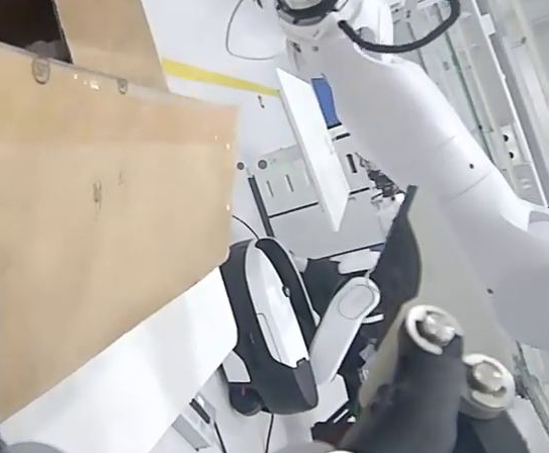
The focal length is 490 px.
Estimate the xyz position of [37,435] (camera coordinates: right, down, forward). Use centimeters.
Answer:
(-18.0, 16.3, 35.8)

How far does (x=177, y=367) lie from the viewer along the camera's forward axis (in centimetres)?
59.9

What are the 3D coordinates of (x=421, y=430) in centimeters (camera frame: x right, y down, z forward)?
(2.0, 2.9, 7.7)

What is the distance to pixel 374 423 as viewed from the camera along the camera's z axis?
7.9cm

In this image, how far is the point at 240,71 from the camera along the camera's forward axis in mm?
3891

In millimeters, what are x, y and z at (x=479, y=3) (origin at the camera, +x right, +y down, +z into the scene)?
(2558, -2796, 6315)

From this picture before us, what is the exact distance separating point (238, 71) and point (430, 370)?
13.042ft

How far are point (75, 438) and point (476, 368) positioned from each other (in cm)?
40.1

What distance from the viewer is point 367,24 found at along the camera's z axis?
1.466ft

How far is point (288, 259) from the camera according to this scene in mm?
2405

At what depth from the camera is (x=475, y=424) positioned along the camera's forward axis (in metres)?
0.089

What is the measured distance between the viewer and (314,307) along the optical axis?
7.917ft

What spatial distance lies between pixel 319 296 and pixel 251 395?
0.591m

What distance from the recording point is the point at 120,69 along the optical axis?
0.305 metres

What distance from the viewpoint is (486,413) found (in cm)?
8.8
